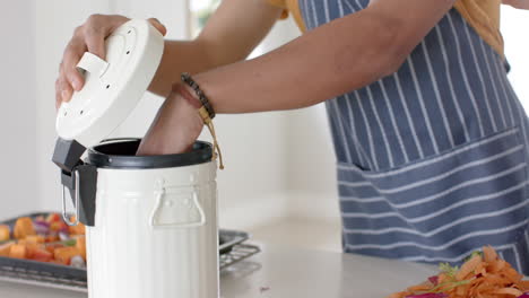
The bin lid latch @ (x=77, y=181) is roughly 0.04 m across.
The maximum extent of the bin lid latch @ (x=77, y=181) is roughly 0.11 m.
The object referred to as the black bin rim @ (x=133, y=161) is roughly 0.15 m long.
